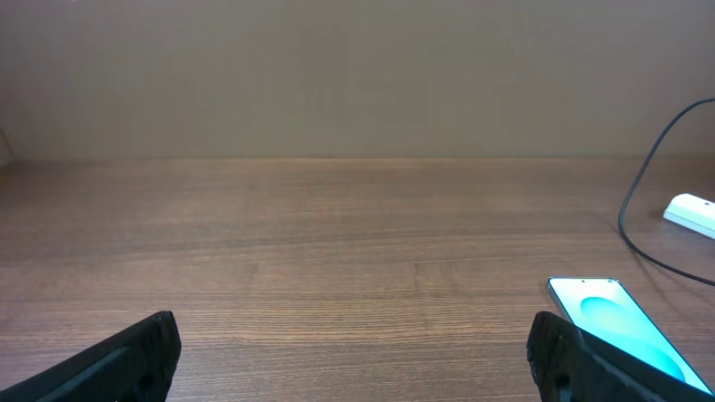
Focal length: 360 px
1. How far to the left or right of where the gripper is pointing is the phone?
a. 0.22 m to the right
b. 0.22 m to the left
a.
